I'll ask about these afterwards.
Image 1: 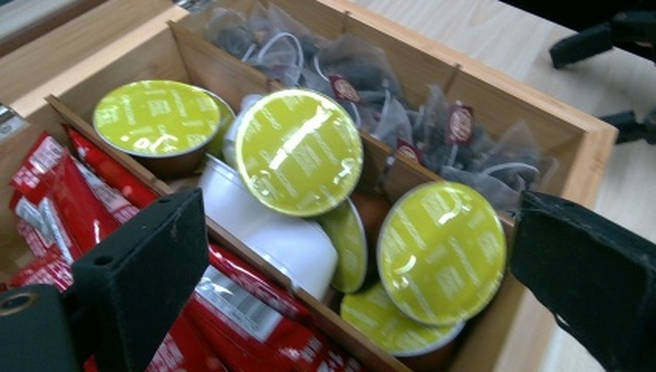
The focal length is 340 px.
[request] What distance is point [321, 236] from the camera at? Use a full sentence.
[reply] Measured from the camera, point [321, 236] is 15 cm away.
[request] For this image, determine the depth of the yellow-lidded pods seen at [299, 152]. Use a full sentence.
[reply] In this image, the depth of the yellow-lidded pods seen at [299, 152] is roughly 14 cm.
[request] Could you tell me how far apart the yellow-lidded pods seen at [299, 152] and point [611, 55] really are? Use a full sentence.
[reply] The real-world distance between the yellow-lidded pods seen at [299, 152] and point [611, 55] is approximately 33 cm.
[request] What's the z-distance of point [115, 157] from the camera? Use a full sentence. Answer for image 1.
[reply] The camera sees point [115, 157] at a depth of 14 cm.
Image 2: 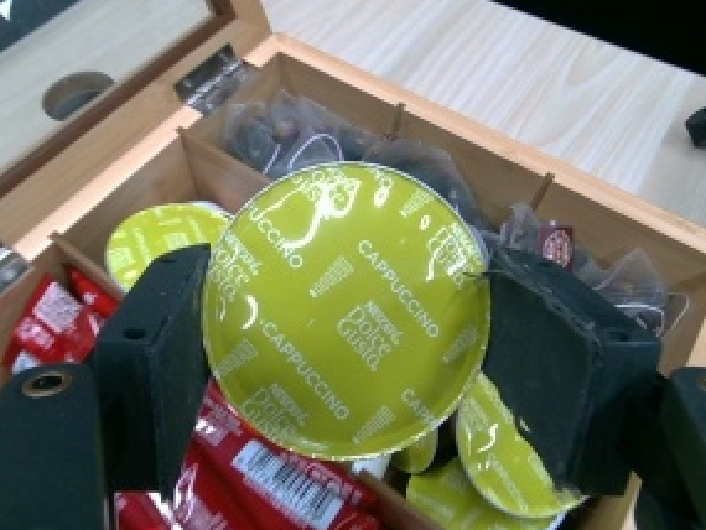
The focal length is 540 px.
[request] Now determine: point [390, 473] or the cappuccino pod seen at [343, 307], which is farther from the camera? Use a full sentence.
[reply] Of the two, point [390, 473] and the cappuccino pod seen at [343, 307], the farther is point [390, 473].
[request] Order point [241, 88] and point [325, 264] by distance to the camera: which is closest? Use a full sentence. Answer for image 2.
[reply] Out of point [241, 88] and point [325, 264], closest to the camera is point [325, 264].
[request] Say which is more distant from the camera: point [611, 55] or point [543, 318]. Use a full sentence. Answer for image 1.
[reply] Measured from the camera, the farther of point [611, 55] and point [543, 318] is point [611, 55].
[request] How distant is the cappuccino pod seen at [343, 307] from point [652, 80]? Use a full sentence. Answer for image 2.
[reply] The distance separating point [652, 80] and the cappuccino pod seen at [343, 307] is roughly 38 cm.
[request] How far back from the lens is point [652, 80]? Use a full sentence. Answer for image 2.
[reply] Measured from the camera, point [652, 80] is 38 cm away.
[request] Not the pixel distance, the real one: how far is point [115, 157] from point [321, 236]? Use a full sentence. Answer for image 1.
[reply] The distance separating point [115, 157] and point [321, 236] is roughly 9 cm.
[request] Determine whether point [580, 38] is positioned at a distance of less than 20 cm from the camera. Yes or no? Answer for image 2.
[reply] no
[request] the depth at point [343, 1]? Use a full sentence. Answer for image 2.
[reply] The range from the camera to point [343, 1] is 41 cm.
